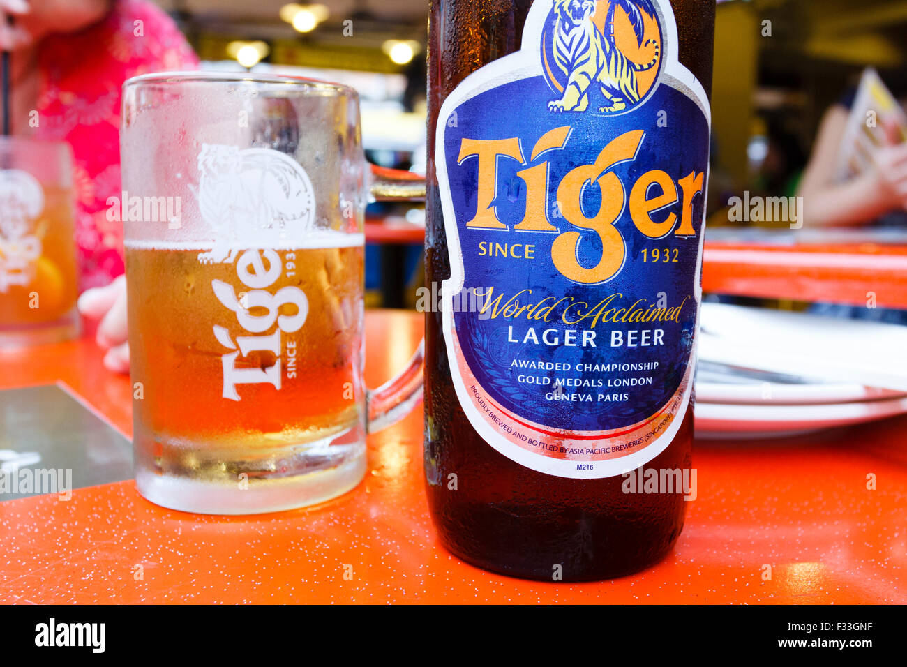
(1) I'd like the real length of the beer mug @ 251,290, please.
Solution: It measures roughly 0.139 meters.
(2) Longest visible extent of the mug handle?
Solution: Approximately 0.087 meters.
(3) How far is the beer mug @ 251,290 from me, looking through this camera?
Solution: The depth is 0.360 meters.
